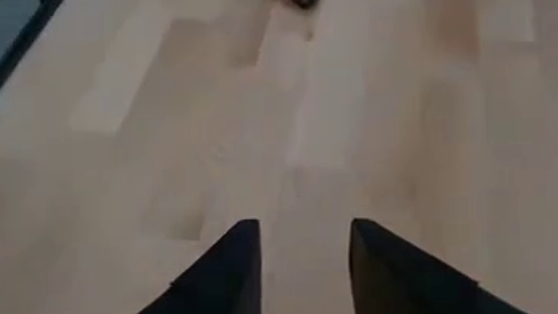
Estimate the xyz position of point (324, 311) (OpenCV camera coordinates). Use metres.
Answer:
(0.025, 0.086, 0.294)

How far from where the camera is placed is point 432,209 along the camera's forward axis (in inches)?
13.04

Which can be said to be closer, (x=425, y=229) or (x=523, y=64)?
(x=425, y=229)

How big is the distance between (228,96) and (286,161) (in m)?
0.08

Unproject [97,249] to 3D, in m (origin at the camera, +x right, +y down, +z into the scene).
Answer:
(-0.116, 0.058, 0.326)

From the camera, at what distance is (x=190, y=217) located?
13.27 inches

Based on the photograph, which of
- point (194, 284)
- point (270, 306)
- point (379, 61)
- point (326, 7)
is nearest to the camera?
point (194, 284)

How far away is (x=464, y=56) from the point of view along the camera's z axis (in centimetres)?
41.3

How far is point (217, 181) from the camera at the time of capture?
35.3 centimetres

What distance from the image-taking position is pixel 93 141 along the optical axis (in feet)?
1.25

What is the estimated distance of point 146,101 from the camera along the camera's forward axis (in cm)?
40.4

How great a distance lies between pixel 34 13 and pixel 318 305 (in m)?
0.39

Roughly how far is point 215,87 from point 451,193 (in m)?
0.19

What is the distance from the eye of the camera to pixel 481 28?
1.415 feet

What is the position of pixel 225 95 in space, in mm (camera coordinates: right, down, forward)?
(-42, -48, 404)

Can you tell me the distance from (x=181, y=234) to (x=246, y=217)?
0.04 m

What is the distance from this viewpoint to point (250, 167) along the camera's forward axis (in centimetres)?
35.9

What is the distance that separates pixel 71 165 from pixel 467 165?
0.900 ft

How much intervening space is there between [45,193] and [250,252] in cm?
31.1

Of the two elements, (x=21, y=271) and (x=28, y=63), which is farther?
(x=28, y=63)

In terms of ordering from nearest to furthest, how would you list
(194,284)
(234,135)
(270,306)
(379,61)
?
(194,284) < (270,306) < (234,135) < (379,61)

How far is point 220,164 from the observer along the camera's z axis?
1.190 feet

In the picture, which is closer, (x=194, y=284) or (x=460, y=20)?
(x=194, y=284)
